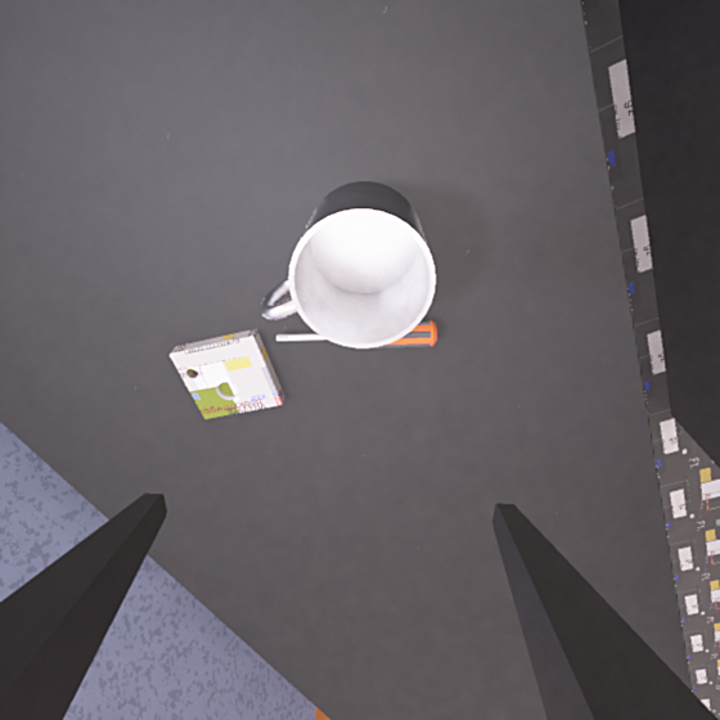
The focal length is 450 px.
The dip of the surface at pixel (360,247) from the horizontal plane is 0°.
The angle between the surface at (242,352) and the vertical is 90°.
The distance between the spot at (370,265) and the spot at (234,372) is 0.16 m.
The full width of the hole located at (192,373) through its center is 0.01 m.
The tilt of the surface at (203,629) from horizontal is 90°.
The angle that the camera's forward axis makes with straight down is 32°.
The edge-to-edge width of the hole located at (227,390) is 0.02 m.
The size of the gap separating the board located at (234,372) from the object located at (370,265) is 0.05 m.
